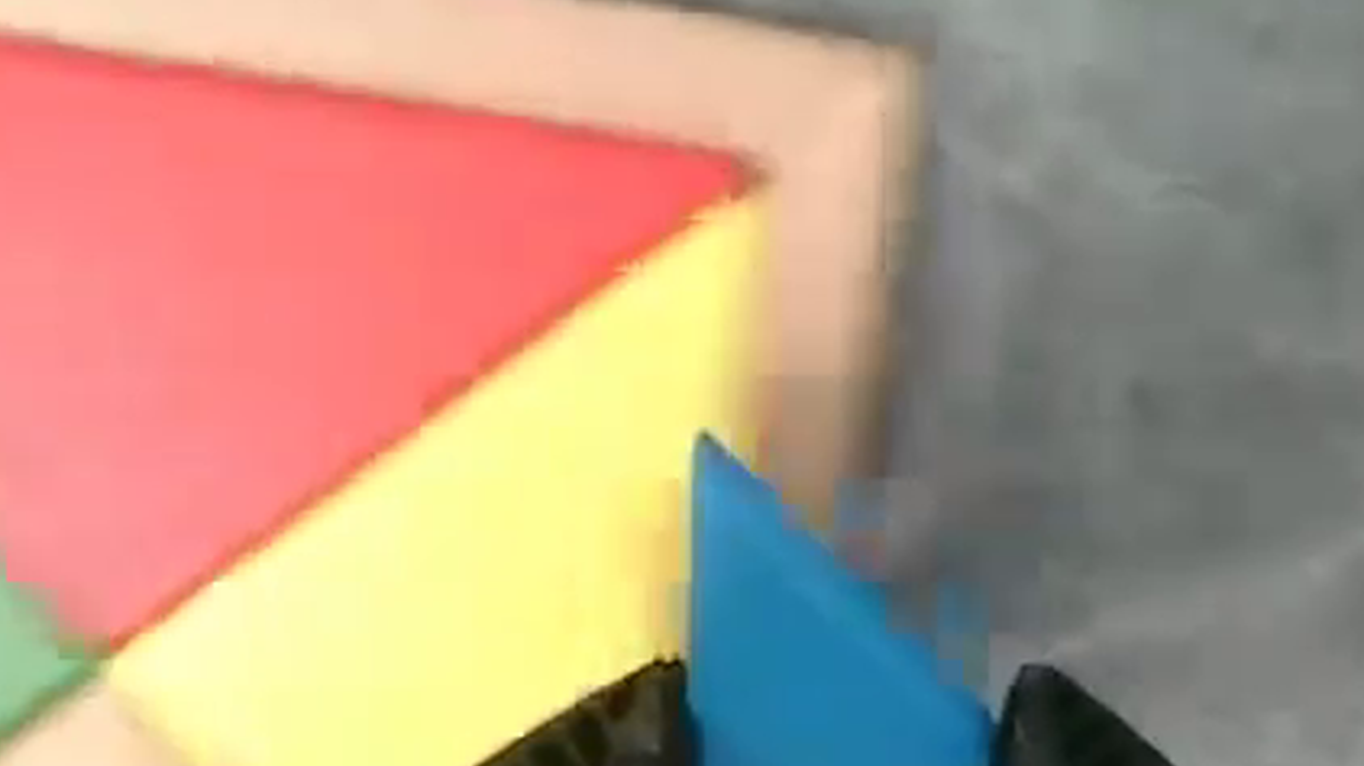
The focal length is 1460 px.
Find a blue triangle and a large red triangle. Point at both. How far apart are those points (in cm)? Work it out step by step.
Blue triangle: pixel (835, 722), depth ≈ 11.8 cm
Large red triangle: pixel (130, 302), depth ≈ 11.5 cm
Difference in the image plane ≈ 6.5 cm
Depth difference = 11.8 - 11.5 = 0.3 cm
Total distance = sqrt(difference in the image plane^2 + depth difference^2) = sqrt(6.5^2 + 0.3^2) = 6.5 cm
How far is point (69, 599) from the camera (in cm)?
12.3
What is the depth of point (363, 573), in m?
0.123
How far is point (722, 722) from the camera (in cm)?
11.8
